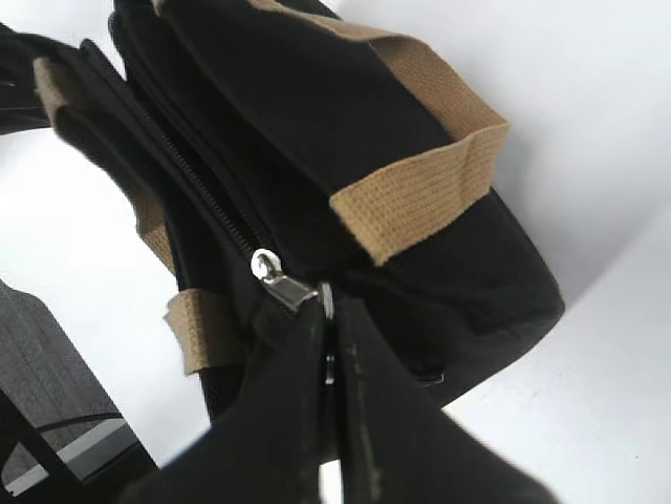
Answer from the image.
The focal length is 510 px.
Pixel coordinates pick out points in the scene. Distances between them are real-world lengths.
the spot at (17, 357) ↔ the spot at (552, 203) distance: 1652 millimeters
depth of the spot at (176, 449): 399 millimeters
camera distance difference the spot at (45, 396) vs the spot at (143, 250): 1035 millimeters
depth of the spot at (552, 203): 290 millimeters
